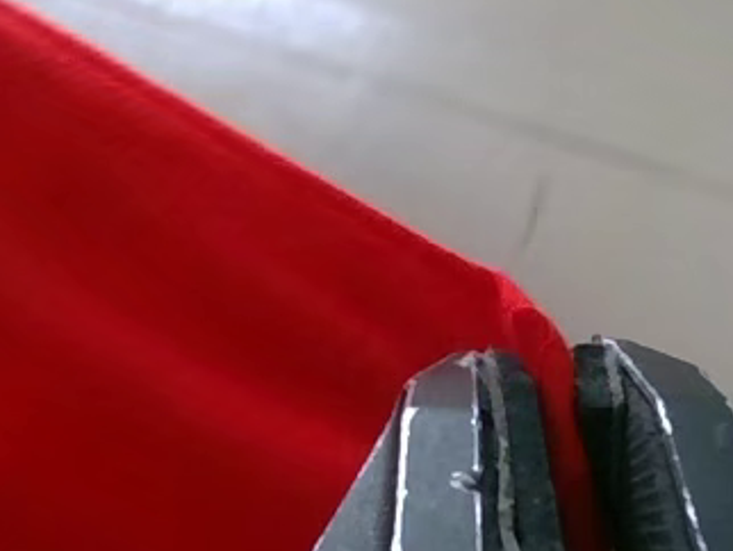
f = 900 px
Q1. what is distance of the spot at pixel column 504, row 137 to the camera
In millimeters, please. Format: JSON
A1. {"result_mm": 158}

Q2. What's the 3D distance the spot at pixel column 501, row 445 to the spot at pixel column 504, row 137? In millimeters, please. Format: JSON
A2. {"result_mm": 95}

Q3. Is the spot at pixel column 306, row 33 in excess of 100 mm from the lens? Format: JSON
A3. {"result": true}

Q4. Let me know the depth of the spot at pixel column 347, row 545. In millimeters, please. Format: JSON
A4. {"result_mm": 66}

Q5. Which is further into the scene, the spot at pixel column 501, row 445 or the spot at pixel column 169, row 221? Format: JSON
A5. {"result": "spot at pixel column 169, row 221"}

